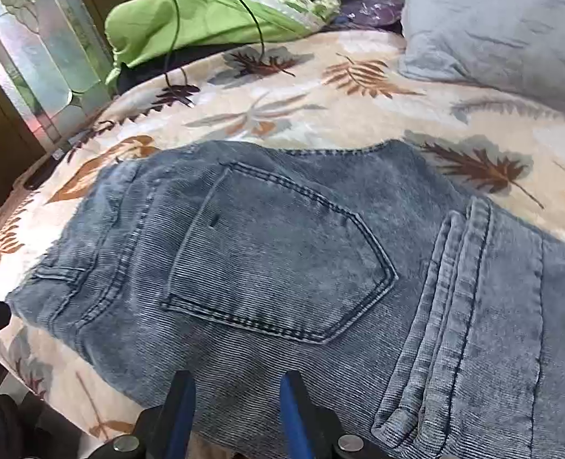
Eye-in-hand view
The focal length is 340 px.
> what depth is point <426, 359> at
Report lengths in mm. Roughly is fine. Just the number.
163
> Please tell me the depth of point <380, 458> as seen from the camera. Report lengths in mm. Roughly is fine. Just the number.
65
> Give me the difference in range between point <506, 354> and point <165, 439>, the first being farther. Report lengths in mm. Roughly is fine. Just the number.
85
